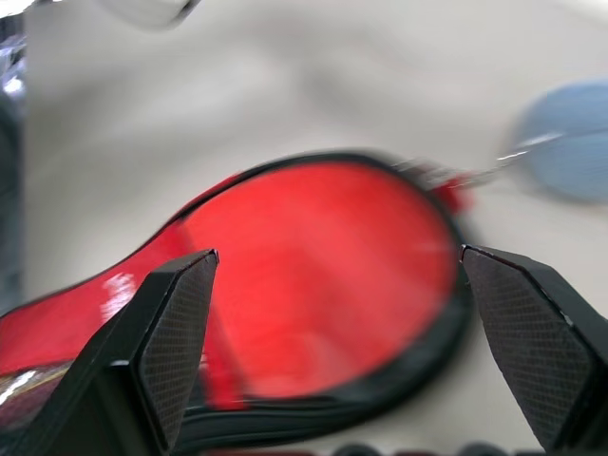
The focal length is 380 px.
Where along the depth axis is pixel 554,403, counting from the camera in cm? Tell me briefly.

Estimated at 6.6cm.

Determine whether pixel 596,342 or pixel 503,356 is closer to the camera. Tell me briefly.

The nearer one is pixel 596,342.

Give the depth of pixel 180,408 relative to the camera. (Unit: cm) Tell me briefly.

The depth is 7.4cm.

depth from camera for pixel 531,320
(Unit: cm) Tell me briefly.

Roughly 7.1cm.

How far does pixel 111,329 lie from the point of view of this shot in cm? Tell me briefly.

The camera is 6.5cm from pixel 111,329.

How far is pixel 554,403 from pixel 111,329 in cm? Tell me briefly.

Estimated: 7.9cm.

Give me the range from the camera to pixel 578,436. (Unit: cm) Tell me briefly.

It's 6.1cm away.

